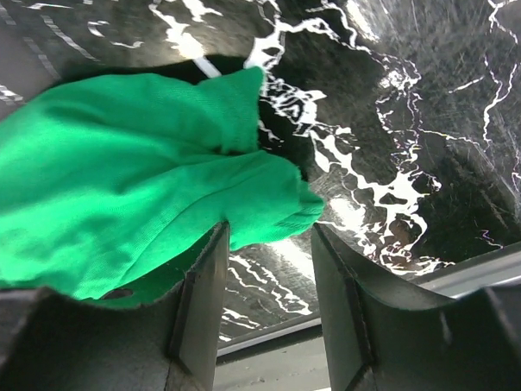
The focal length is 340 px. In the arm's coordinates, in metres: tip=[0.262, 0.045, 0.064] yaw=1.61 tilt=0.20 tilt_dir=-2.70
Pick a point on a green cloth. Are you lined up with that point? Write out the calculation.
Green cloth: pixel (117, 168)
Spot straight below the gripper: (270, 220)
Error right in the image ~ -0.073 m
Error up in the image ~ 0.017 m
Image right, in the arm's axes = (cos(yaw), sin(yaw)) = (cos(1.61), sin(1.61)) = (-0.039, 0.999)
Image up, in the arm's axes = (-sin(yaw), cos(yaw)) = (-0.999, -0.039)
Move = error right * image right + error up * image up = -0.073 * (-0.039, 0.999) + 0.017 * (-0.999, -0.039) = (-0.014, -0.074) m
Goal = tip + move = (0.262, 0.045) + (-0.014, -0.074) = (0.248, -0.029) m
Length of the move = sqrt((-0.014)**2 + (-0.074)**2) = 0.075 m
Lined up (within 0.02 m)? 0.075 >= 0.02, so no
